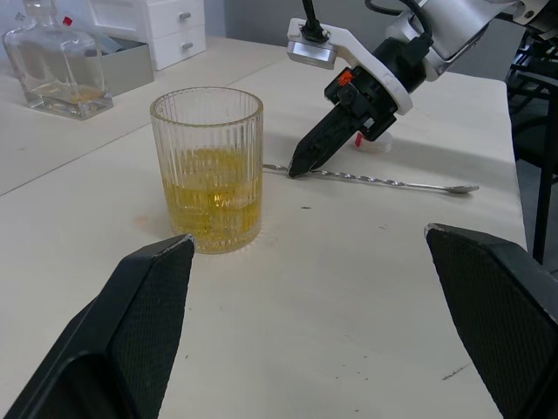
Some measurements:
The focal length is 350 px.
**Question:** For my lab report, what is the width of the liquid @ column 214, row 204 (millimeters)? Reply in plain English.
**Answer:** roughly 64mm

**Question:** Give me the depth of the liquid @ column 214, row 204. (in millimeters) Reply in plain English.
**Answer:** Roughly 223mm from the viewpoint.

